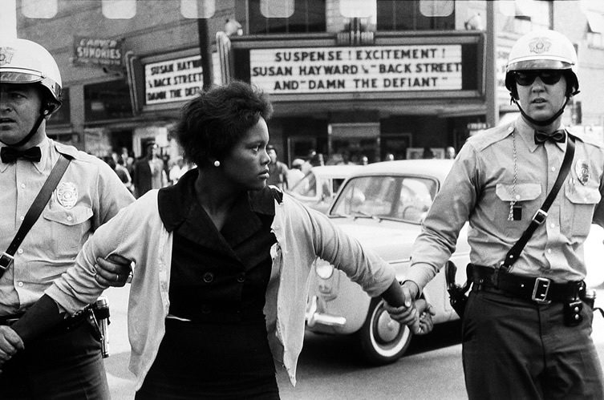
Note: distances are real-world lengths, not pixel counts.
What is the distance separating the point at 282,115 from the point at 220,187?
21779mm

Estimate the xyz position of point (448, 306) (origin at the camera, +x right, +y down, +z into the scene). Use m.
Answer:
(1.26, 0.91, 6.69)

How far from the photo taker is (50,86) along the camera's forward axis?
318 centimetres

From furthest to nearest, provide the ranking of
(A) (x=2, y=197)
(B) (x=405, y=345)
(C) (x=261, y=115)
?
(B) (x=405, y=345)
(A) (x=2, y=197)
(C) (x=261, y=115)

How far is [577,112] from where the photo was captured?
21625mm

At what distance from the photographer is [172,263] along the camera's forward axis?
99.4 inches

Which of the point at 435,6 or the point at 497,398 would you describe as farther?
the point at 435,6

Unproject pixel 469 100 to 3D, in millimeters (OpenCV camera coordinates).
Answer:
(4625, -2744, 21562)

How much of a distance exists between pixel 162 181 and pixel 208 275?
17.6m

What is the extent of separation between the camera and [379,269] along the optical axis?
113 inches

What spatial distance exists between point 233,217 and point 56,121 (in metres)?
33.1

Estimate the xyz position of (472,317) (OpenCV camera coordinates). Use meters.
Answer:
(0.73, 0.50, 3.34)

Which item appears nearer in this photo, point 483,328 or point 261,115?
point 261,115

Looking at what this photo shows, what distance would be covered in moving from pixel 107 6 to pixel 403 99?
37.9 feet

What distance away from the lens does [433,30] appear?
2142 cm

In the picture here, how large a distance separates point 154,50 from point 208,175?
24.4 meters

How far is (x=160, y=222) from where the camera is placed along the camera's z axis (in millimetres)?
2547

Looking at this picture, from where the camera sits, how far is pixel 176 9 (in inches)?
1061

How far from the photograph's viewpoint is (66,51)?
3153 cm

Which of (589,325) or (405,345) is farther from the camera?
(405,345)

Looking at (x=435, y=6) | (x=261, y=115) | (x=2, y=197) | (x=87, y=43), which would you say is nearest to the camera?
(x=261, y=115)

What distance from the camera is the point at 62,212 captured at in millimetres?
3152

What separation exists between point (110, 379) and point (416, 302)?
3.41m
